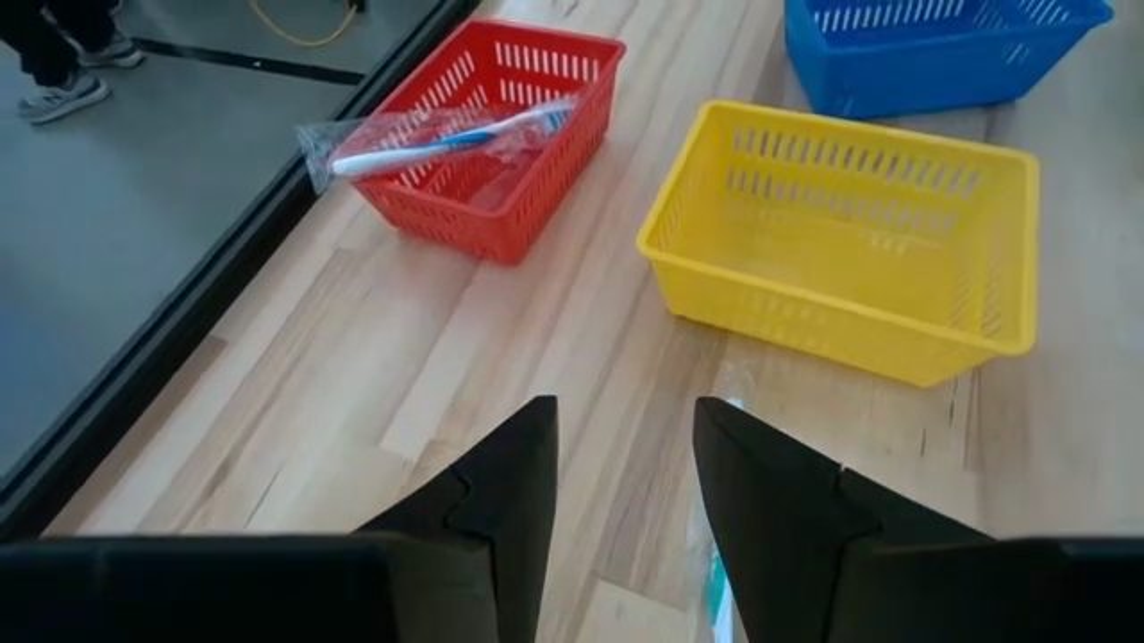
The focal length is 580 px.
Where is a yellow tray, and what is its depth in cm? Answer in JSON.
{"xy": [841, 231], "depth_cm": 31.1}
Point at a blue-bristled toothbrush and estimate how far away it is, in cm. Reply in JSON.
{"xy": [467, 141], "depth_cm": 32.1}
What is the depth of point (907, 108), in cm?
35.0
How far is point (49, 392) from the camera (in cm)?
136.9
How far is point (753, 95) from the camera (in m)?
0.385
